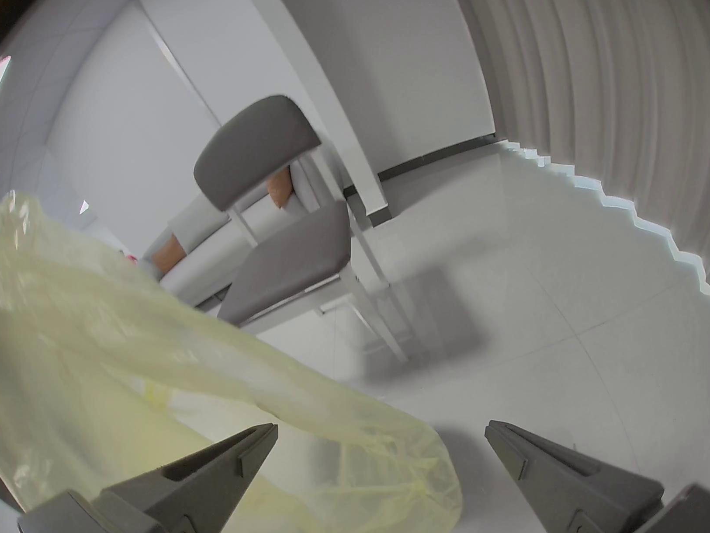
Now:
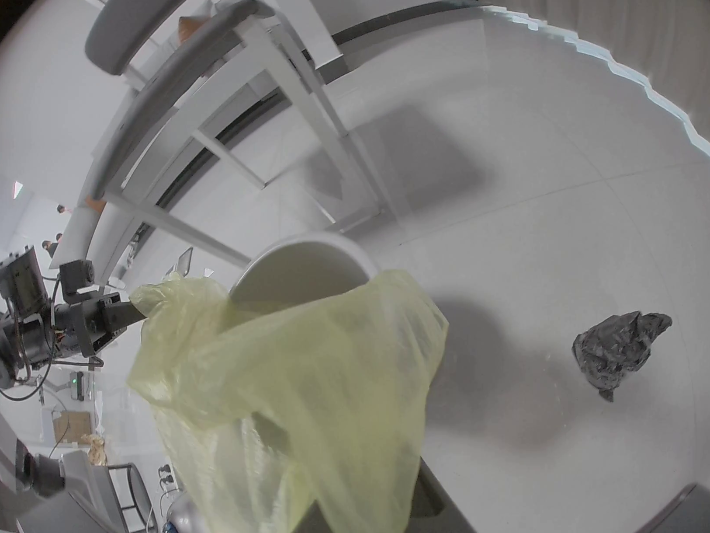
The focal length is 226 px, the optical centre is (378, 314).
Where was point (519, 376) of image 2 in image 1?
[493, 485]
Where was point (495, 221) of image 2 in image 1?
[487, 376]
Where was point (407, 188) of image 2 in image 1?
[430, 344]
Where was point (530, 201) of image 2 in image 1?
[513, 360]
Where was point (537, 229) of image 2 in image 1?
[516, 382]
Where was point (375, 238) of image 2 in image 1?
[405, 380]
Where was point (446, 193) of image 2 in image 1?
[456, 351]
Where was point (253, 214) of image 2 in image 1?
[312, 336]
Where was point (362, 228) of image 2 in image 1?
[396, 370]
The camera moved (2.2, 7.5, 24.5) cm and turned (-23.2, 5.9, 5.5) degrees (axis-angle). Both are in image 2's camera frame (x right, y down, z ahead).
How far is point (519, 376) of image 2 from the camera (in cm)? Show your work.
In image 1: (493, 485)
Lens distortion: too large to triangulate
Depth ~ 32.4 cm
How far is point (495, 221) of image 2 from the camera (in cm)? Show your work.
In image 1: (487, 376)
Lens distortion: too large to triangulate
Depth ~ 38.6 cm
